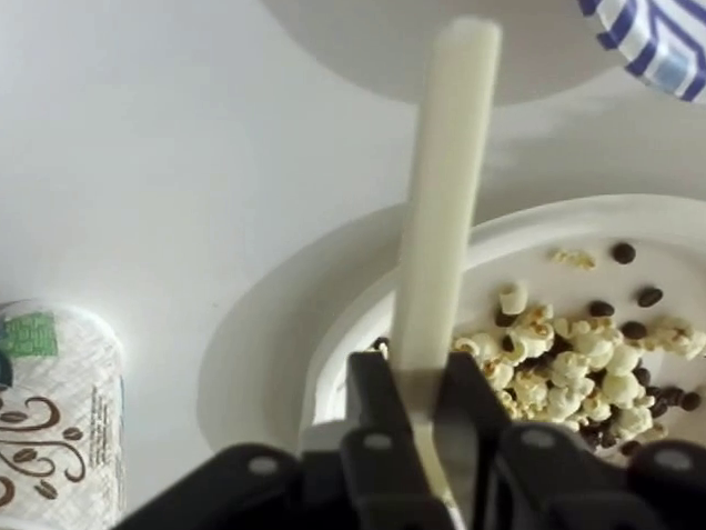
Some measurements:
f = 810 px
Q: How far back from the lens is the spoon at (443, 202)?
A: 14.6cm.
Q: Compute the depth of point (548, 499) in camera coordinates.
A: 10.8cm.
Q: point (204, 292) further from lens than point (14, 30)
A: Yes.
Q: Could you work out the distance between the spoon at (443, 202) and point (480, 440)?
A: 4.1cm.
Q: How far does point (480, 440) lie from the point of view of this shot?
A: 13.8cm.
